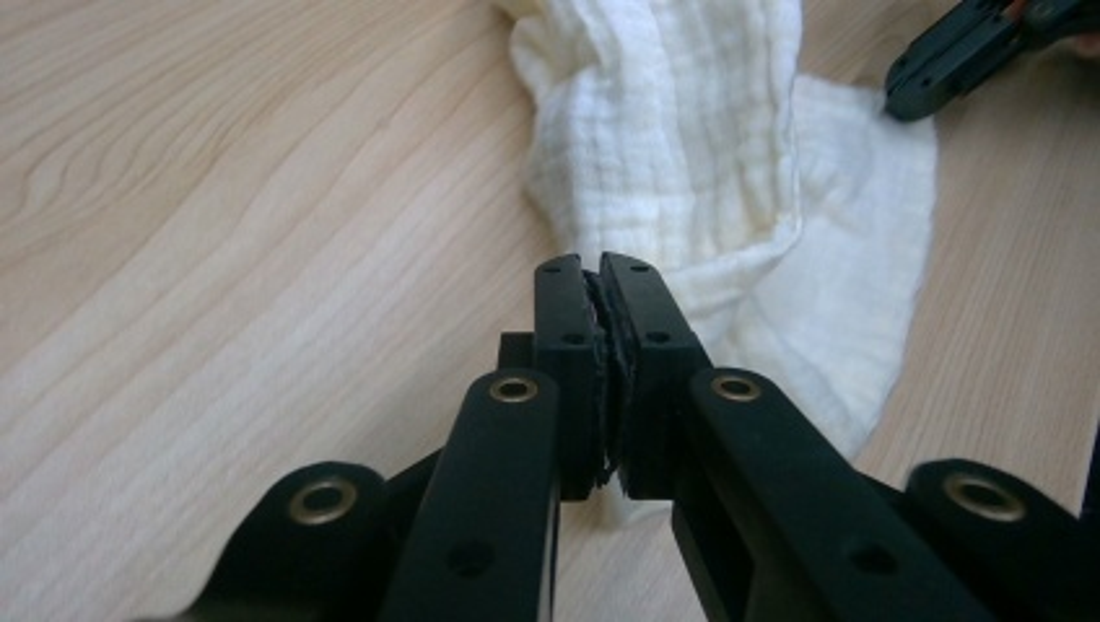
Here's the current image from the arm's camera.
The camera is 14 cm above the work surface.
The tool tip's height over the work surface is 4 cm.
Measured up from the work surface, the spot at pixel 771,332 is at 0 cm.
